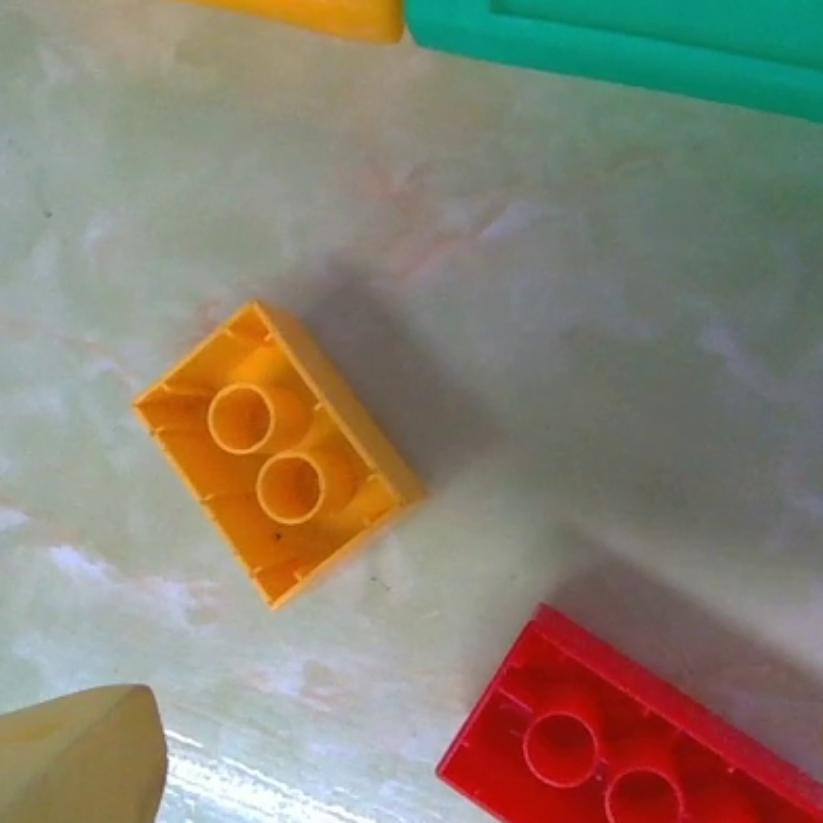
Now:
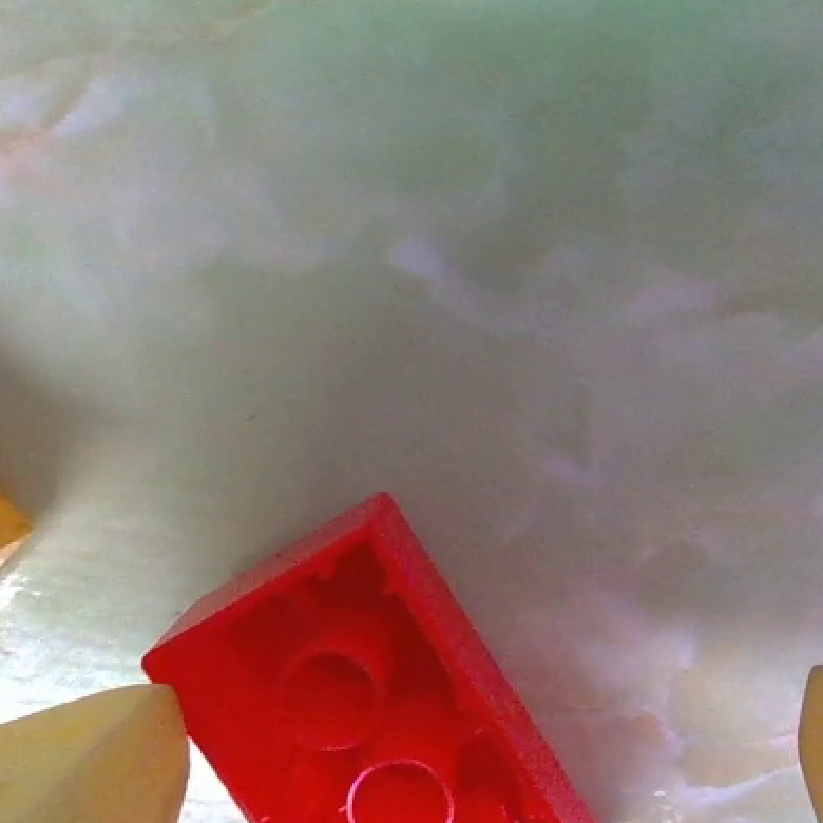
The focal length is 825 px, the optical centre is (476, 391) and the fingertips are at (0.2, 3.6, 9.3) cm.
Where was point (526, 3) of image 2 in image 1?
[812, 174]
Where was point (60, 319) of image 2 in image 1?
[465, 357]
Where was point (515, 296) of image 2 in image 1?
[789, 375]
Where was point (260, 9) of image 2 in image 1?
[628, 166]
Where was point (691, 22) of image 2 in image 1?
out of view
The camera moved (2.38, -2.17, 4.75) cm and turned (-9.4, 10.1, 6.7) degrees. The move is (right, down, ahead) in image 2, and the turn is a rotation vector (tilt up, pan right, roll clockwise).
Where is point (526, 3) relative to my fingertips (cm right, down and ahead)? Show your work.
Same point in image 1: (812, 174)
Lens distortion: small
Without the rotation = (812, 174) rotated by (9.4, -10.1, -6.7) degrees = (632, 7)
Shift in x = 632 − 526 = 106 px
Pixels from centre = 632 − 476 = 156 px
Depth = (focal length × move right − pixels from centre × move ahead) / shift = (825 × 2.38 − 156 × 4.75) / 106 = (1963.5 − 741) / 106 = 1222.5 / 106 = 11.5 cm
Right of the camera = (x − centre x) × depth / focal length = (526 − 476) × 11.5 / 825 = 0.7 cm
Down from the camera = (y − centre y) × depth / focal length = (3 − 391) × 11.5 / 825 = -5.4 cm
Offset = (right, down, depth) − fingertips = (0.7, -5.4, 11.5) − (0.2, 3.6, 9.3) = (0.5, -9.0, 2.2) cm
Is that point where the fingertips would close? no
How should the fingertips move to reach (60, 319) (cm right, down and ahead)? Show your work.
Same point in image 1: (465, 357)
Lens distortion: small
Without the rotation = (465, 357) rotated by (9.4, -10.1, -6.7) degrees = (304, 228)
Shift in x = 304 − 60 = 244 px
Pixels from centre = 304 − 476 = -172 px
Depth = (focal length × move right − pixels from centre × move ahead) / shift = (825 × 2.38 − (-172) × 4.75) / 244 = (1963.5 − (-817)) / 244 = 2780.5 / 244 = 11.4 cm
Right of the camera = (x − centre x) × depth / focal length = (60 − 476) × 11.4 / 825 = -5.7 cm
Down from the camera = (y − centre y) × depth / focal length = (319 − 391) × 11.4 / 825 = -1.0 cm
Offset = (right, down, depth) − fingertips = (-5.7, -1.0, 11.4) − (0.2, 3.6, 9.3) = (-5.9, -4.6, 2.1) cm
Is that point where the fingertips would close? no
